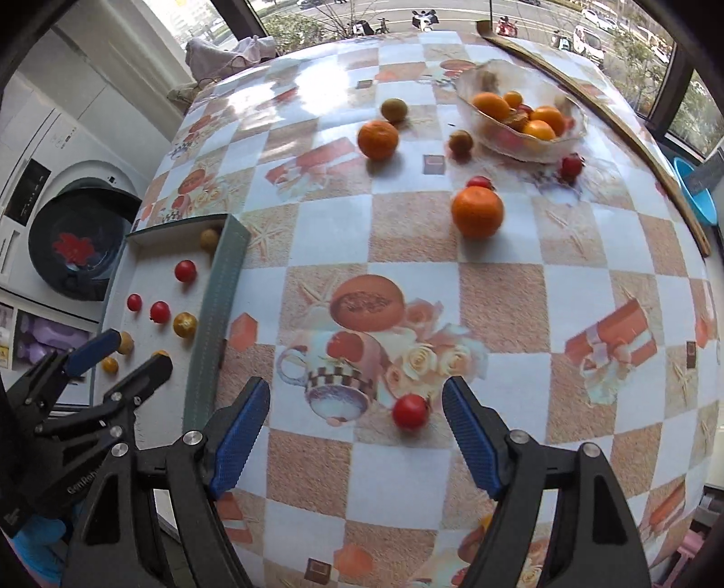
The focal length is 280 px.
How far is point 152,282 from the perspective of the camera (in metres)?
0.264

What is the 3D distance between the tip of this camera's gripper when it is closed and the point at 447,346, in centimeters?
7.4

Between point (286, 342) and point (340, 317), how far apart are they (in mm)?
46

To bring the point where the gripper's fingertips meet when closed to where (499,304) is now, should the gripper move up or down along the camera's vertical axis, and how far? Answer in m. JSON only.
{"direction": "up", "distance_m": 0.040}

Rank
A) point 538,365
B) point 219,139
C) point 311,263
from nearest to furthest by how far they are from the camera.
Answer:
point 538,365 → point 311,263 → point 219,139

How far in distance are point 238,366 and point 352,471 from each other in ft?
0.394

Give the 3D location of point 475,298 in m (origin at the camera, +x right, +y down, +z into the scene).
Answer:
(0.081, -0.007, 0.175)

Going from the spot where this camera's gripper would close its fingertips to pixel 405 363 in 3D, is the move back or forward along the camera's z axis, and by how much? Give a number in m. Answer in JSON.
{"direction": "forward", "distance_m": 0.047}

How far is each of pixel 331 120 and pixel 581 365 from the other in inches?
12.92

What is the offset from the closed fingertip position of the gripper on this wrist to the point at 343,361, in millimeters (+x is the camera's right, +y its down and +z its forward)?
(-9, -1, 58)

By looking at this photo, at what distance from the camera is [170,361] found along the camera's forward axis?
0.146 metres

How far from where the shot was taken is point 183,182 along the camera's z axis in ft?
1.003

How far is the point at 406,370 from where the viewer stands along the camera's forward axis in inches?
6.90

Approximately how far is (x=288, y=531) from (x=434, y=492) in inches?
4.65

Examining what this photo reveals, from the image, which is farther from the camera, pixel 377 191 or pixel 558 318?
pixel 377 191

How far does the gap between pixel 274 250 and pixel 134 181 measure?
1.035 m

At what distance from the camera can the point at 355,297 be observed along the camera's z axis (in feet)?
0.647

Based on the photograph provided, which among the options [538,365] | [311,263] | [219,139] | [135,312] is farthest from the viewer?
[219,139]

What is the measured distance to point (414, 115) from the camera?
231mm

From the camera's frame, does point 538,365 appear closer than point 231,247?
Yes

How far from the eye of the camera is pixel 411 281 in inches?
7.47

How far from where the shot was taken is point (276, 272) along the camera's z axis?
0.723ft

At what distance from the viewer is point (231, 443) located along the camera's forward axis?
72 millimetres

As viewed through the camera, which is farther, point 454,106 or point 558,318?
point 454,106

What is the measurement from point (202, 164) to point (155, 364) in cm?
30.3

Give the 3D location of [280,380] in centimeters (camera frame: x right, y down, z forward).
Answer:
(-5.5, 5.3, 19.7)

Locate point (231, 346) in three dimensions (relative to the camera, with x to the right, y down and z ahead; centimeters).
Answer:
(-10.3, 3.1, 21.5)
